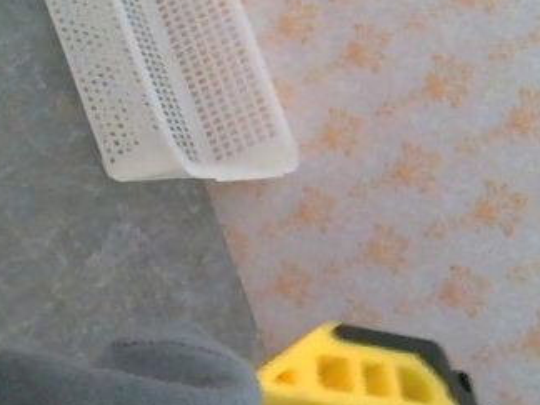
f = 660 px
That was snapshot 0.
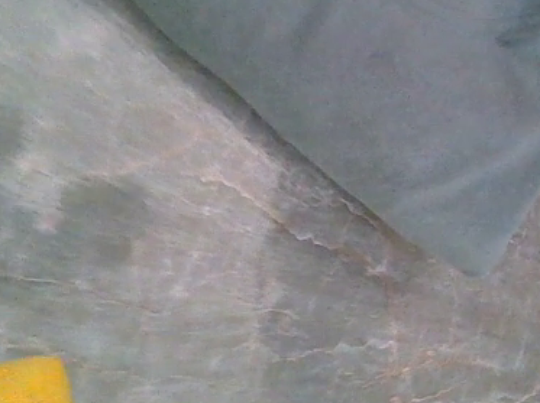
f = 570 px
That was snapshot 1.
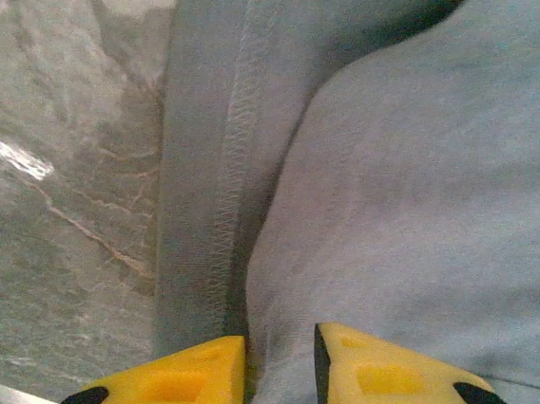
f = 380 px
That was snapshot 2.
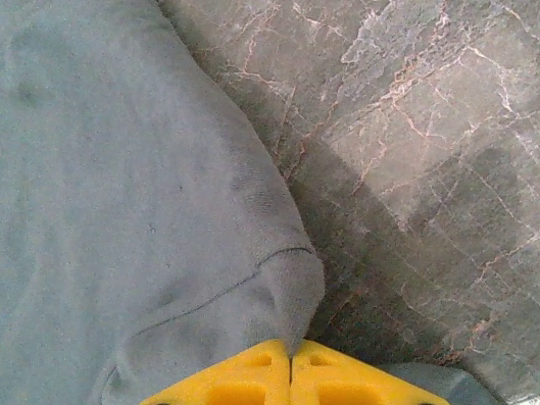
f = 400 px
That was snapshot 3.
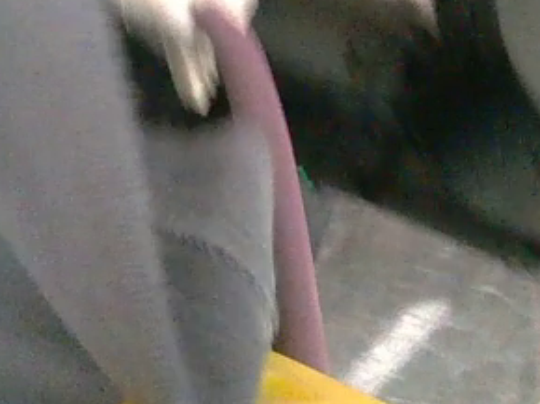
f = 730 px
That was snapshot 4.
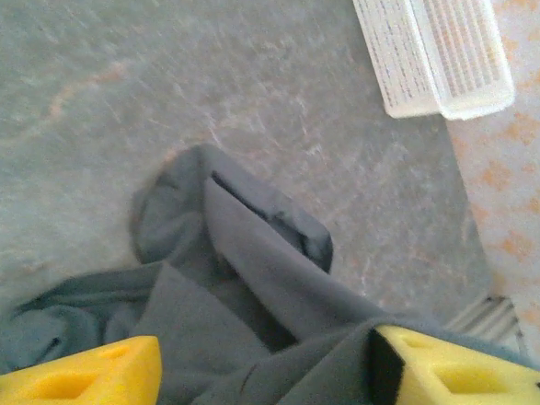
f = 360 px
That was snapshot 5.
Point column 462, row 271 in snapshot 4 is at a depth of 35.2 cm.
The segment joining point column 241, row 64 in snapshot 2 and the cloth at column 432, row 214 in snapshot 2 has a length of 7.2 cm.
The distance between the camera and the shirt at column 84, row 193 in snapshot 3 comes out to 20.3 cm.
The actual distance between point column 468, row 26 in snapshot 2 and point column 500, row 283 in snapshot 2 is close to 8.7 cm.
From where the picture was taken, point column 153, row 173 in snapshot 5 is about 36.3 cm away.
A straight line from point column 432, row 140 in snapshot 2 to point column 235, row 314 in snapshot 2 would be 7.8 cm long.
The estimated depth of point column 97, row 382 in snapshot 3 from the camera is 20.5 cm.
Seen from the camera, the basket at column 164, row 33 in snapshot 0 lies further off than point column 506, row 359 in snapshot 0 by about 11.7 cm.
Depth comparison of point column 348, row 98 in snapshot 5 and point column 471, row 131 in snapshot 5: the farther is point column 471, row 131 in snapshot 5.
